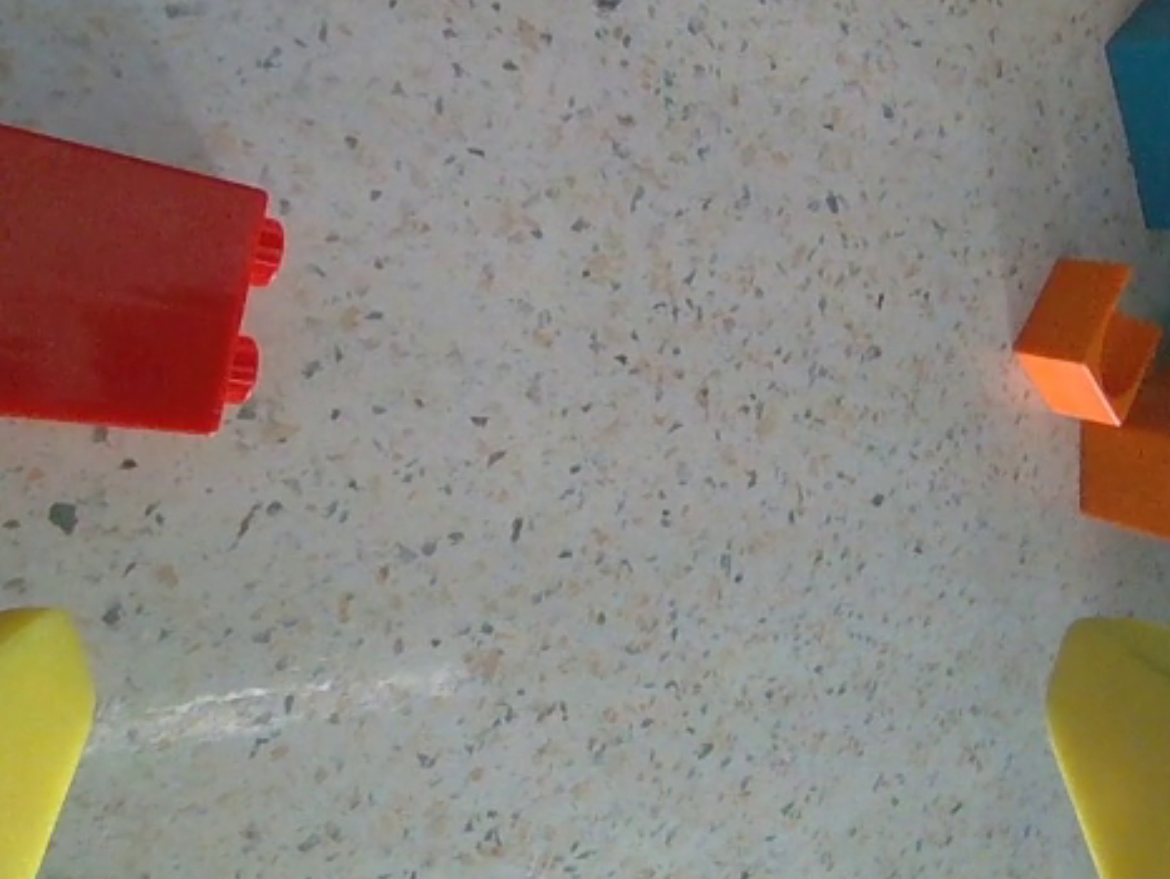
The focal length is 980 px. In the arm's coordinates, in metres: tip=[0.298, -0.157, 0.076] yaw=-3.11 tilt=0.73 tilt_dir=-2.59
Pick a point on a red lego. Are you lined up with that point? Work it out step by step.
Red lego: at (64, 282)
Spot straight below the gripper: (295, 492)
Error right in the picture ≈ -0.033 m
Error up in the picture ≈ 0.035 m
Picture right, in the arm's axes = (cos(yaw), sin(yaw)) = (cos(-3.11), sin(-3.11)) = (-1.000, -0.032)
Picture up, in the arm's axes = (-sin(yaw), cos(yaw)) = (0.032, -1.000)
Move = error right × picture right + error up × picture up = -0.033 × (-1.000, -0.032) + 0.035 × (0.032, -1.000) = (0.034, -0.034) m
Goal = tip + move = (0.298, -0.157) + (0.034, -0.034) = (0.332, -0.191) m
Length of the move = √(0.034² + (-0.034)²) = 0.048 m
Lined up (within 0.02 m)? 0.048 ≥ 0.02, so no
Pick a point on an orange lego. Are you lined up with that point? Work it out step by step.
Orange lego: at (1085, 357)
Spot straight below the gripper: (295, 492)
Error right in the picture ≈ 0.199 m
Error up in the picture ≈ 0.001 m
Picture right, in the arm's axes = (cos(yaw), sin(yaw)) = (cos(-3.11), sin(-3.11)) = (-1.000, -0.032)
Picture up, in the arm's axes = (-sin(yaw), cos(yaw)) = (0.032, -1.000)
Move = error right × picture right + error up × picture up = 0.199 × (-1.000, -0.032) + 0.001 × (0.032, -1.000) = (-0.199, -0.007) m
Goal = tip + move = (0.298, -0.157) + (-0.199, -0.007) = (0.099, -0.164) m
Length of the move = √((-0.199)² + (-0.007)²) = 0.199 m
Lined up (within 0.02 m)? 0.199 ≥ 0.02, so no
